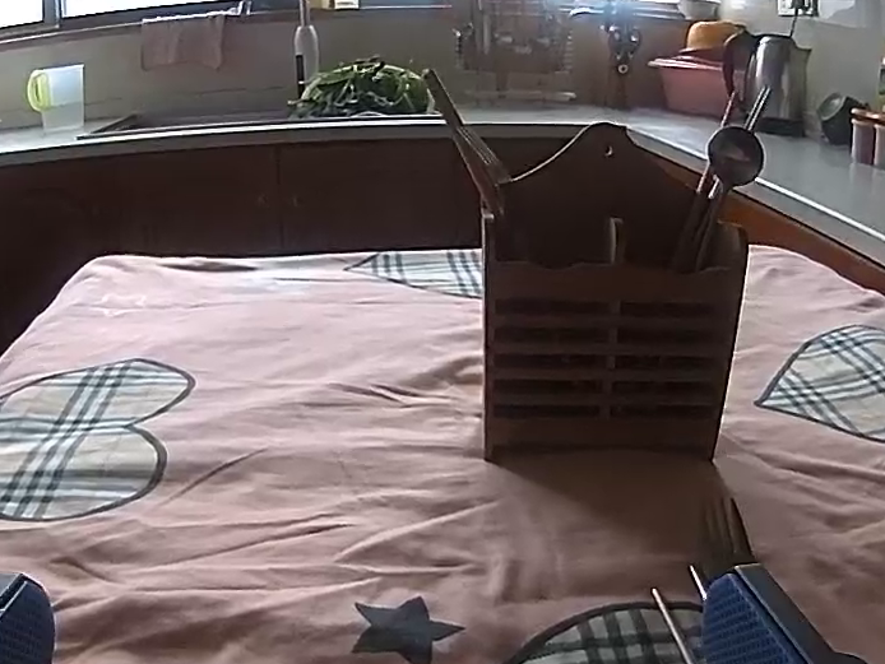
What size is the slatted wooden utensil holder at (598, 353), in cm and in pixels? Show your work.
Real size: about 19.0 cm
Edges: (614, 126), (614, 447)
Apparent size = 447 - 126 = 321 px
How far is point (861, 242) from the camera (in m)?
0.751
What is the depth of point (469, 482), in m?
0.426
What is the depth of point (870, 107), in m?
1.373
